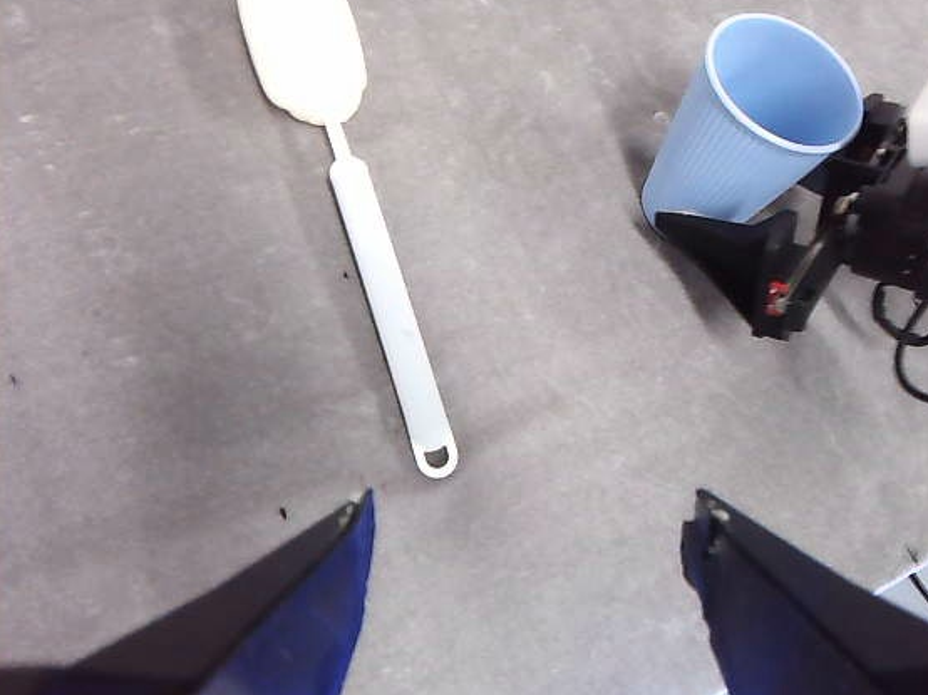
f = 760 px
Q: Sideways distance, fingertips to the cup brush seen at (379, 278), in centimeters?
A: left 8cm
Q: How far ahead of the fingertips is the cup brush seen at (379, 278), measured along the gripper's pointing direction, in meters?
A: about 0.25m
